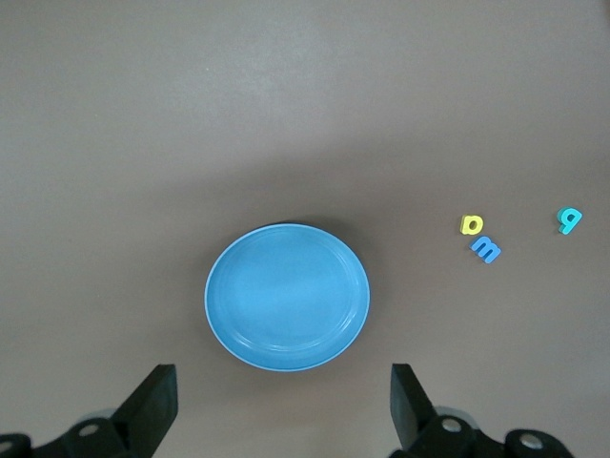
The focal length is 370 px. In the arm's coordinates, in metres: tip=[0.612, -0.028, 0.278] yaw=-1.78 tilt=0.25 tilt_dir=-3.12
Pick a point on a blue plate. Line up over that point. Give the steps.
Blue plate: pixel (287, 288)
Spot straight below the gripper: (284, 206)
Gap right in the image ≈ -0.001 m
Gap up in the image ≈ -0.103 m
Image right, in the arm's axes = (cos(yaw), sin(yaw)) = (cos(-1.78), sin(-1.78)) = (-0.208, -0.978)
Image up, in the arm's axes = (-sin(yaw), cos(yaw)) = (0.978, -0.208)
Move = gap right × image right + gap up × image up = -0.001 × (-0.208, -0.978) + (-0.103) × (0.978, -0.208) = (-0.101, 0.022) m
Target = tip + move = (0.612, -0.028) + (-0.101, 0.022) = (0.511, -0.006) m
Distance to move = √((-0.101)² + 0.022²) = 0.103 m
Lined up to begin with (within 0.02 m)? 0.103 ≥ 0.02, so no
